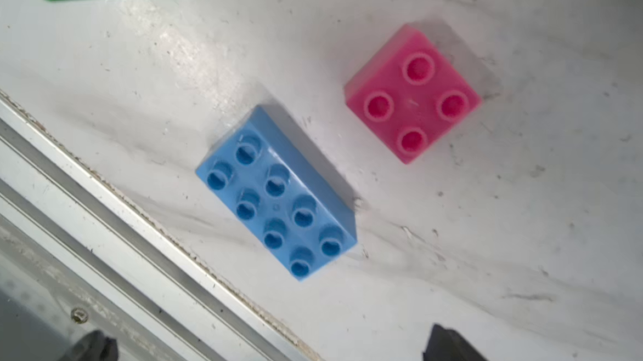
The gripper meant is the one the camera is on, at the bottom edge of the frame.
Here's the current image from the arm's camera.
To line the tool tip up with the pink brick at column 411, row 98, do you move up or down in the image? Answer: Up
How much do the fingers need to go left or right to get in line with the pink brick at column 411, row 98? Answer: 4.6 cm right
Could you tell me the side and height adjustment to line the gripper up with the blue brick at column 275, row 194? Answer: 0.1 cm right, then 0.9 cm up
